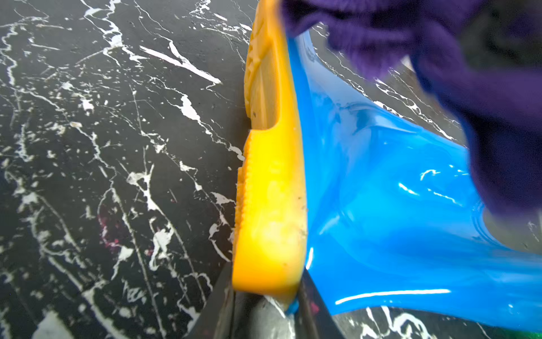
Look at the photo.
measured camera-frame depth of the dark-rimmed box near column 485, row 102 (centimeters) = Dark-rimmed box not visible.
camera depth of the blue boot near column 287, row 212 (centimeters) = Not in frame.
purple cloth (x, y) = column 469, row 73
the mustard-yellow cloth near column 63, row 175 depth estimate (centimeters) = No mustard-yellow cloth visible.
